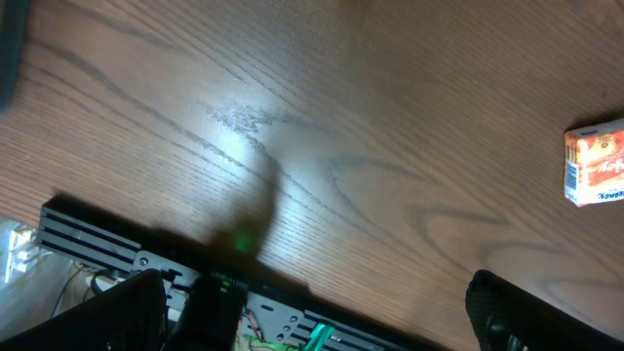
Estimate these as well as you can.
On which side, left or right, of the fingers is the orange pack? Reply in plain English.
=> Right, I think.
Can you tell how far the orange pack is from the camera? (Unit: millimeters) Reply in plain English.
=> Estimated at 277 millimeters.
